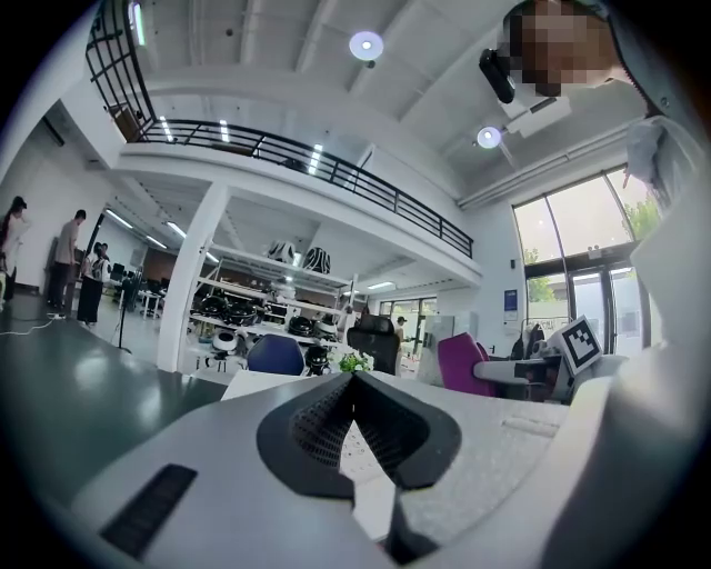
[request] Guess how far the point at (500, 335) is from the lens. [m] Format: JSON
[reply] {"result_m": 2.74}
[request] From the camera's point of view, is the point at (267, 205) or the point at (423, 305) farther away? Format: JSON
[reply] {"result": "point at (423, 305)"}
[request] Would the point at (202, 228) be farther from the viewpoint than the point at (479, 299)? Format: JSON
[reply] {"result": false}
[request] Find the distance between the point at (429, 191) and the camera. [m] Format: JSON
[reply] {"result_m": 3.54}
